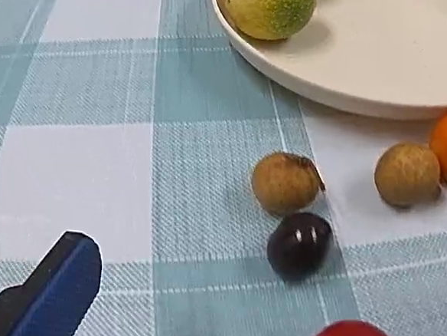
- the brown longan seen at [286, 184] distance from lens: 17.1 centimeters
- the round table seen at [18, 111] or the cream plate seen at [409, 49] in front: The round table
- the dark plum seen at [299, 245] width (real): 2.0 centimeters
